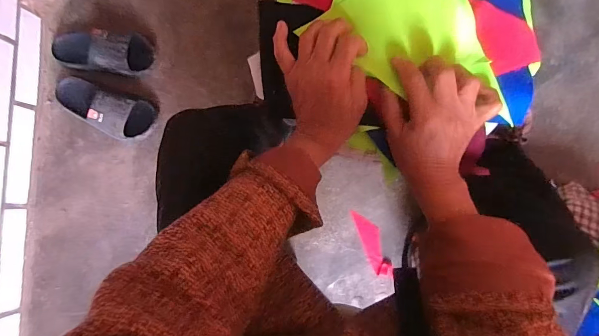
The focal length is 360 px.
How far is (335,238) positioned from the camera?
0.806 metres

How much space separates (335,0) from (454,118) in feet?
0.593

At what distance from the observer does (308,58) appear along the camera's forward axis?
367 mm

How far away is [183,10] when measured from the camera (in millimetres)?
889

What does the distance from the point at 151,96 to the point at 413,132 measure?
2.324 feet

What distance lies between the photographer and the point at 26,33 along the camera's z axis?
916mm

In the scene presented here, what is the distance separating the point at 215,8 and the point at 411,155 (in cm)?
71.2

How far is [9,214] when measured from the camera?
2.787 feet

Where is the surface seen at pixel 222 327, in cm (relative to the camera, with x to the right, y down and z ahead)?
(-6.0, 12.4, 28.5)

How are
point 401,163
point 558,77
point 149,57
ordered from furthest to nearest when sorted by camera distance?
point 149,57, point 558,77, point 401,163

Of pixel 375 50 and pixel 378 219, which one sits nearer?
pixel 375 50

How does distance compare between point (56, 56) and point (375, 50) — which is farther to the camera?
point (56, 56)

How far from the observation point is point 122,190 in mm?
918

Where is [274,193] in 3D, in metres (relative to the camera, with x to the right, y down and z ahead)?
(-0.023, 0.024, 0.349)

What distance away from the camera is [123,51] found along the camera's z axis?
0.871m

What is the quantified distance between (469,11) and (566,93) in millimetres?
559

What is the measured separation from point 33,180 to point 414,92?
0.950 meters

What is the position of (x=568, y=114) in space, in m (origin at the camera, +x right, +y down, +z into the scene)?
(0.575, -0.115, 0.780)

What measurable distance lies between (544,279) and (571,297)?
0.082m

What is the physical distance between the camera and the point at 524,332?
1.002ft

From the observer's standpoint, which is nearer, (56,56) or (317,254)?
(317,254)

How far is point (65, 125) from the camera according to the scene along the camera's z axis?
2.933ft

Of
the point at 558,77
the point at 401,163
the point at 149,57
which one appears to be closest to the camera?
the point at 401,163
